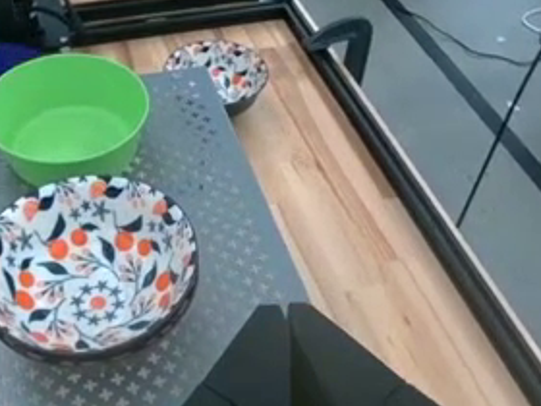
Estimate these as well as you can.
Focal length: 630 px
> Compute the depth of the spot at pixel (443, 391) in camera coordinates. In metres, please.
That's 0.546 m.
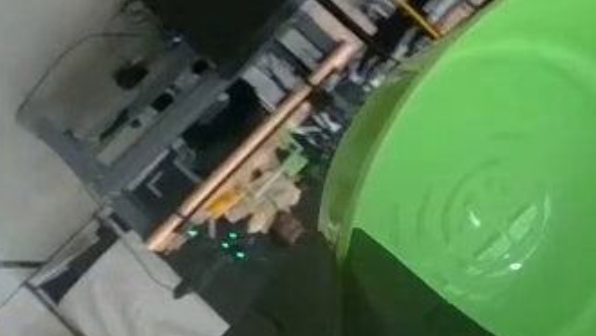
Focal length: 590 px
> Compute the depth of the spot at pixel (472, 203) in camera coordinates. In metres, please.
That's 0.152 m.
